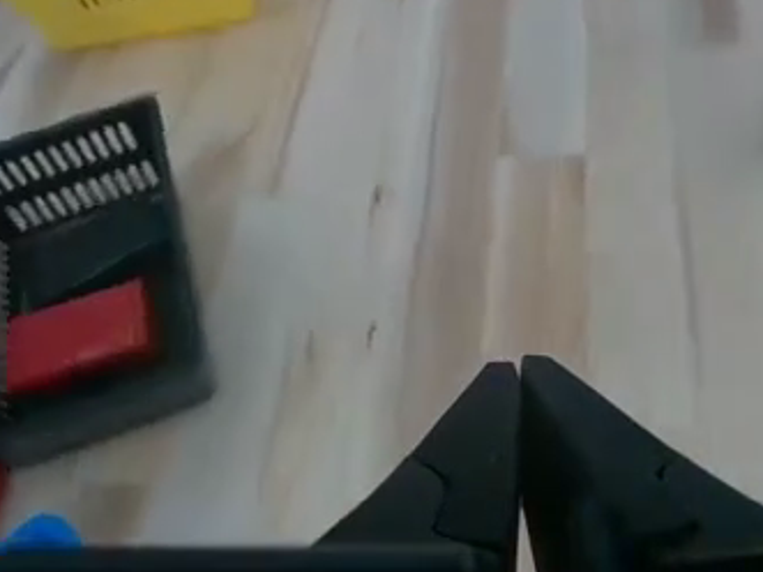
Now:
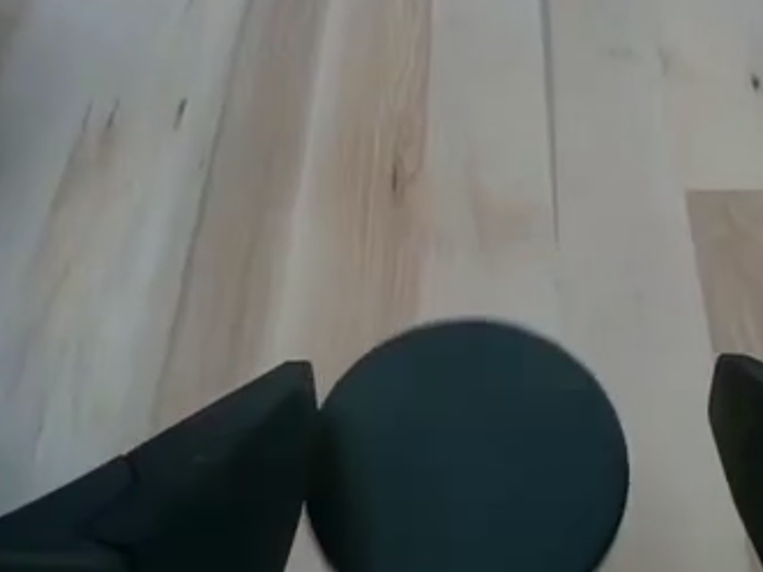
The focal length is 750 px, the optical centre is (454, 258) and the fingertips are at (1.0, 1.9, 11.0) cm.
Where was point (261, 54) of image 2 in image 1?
[436, 279]
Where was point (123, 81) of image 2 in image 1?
[319, 302]
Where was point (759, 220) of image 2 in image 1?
out of view
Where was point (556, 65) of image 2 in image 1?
[699, 308]
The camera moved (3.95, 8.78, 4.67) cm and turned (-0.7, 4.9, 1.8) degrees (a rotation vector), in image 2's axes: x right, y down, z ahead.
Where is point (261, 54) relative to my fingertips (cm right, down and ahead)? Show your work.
In image 1: (436, 279)
Lens distortion: small
Without the rotation = (436, 279) rotated by (0.7, -4.9, -1.8) degrees = (372, 271)
Parallax in y = 271 − 54 = 217 px
Pixels from centre = 271 − 258 = 13 px
Depth = (focal length × move down − pixels from centre × move ahead) / parallax = (750 × 8.78 − 13 × 4.67) / 217 = (6585 − 60.71) / 217 = 6524.29 / 217 = 30.1 cm
Right of the camera = (x − centre x) × depth / focal length = (261 − 454) × 30.1 / 750 = -7.7 cm
Down from the camera = (y − centre y) × depth / focal length = (54 − 258) × 30.1 / 750 = -8.2 cm
Offset = (right, down, depth) − fingertips = (-7.7, -8.2, 30.1) − (1.0, 1.9, 11.0) = (-8.7, -10.1, 19.1) cm
Is that point where the fingertips would close? no
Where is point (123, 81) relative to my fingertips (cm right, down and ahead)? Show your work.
In image 1: (319, 302)
Lens distortion: small
Without the rotation = (319, 302) rotated by (0.7, -4.9, -1.8) degrees = (253, 299)
Parallax in y = 299 − 81 = 218 px
Pixels from centre = 299 − 258 = 41 px
Depth = (focal length × move down − pixels from centre × move ahead) / parallax = (750 × 8.78 − 41 × 4.67) / 218 = (6585 − 191.47) / 218 = 6393.53 / 218 = 29.3 cm
Right of the camera = (x − centre x) × depth / focal length = (123 − 454) × 29.3 / 750 = -12.9 cm
Down from the camera = (y − centre y) × depth / focal length = (81 − 258) × 29.3 / 750 = -6.9 cm
Offset = (right, down, depth) − fingertips = (-12.9, -6.9, 29.3) − (1.0, 1.9, 11.0) = (-13.9, -8.8, 18.3) cm
Is that point where the fingertips would close? no
